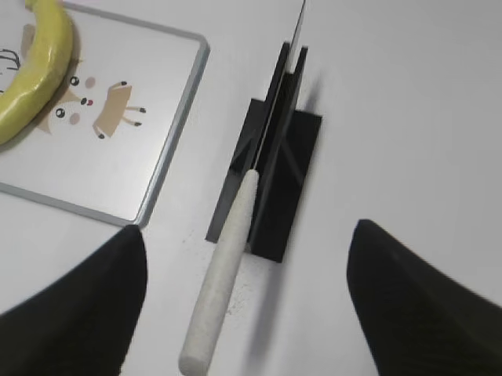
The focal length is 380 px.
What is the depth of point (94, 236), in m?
0.383
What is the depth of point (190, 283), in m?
0.370
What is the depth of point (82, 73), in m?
0.422
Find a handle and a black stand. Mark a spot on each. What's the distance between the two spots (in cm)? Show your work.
Handle: pixel (212, 305), depth ≈ 22.3 cm
Black stand: pixel (288, 182), depth ≈ 37.4 cm
Gap across the image ≈ 9.0 cm
Depth gap = 37.4 − 22.3 = 15.1 cm
Total distance = √(gap across the image² + depth gap²) = √(9.0² + 15.1²) = 17.6 cm
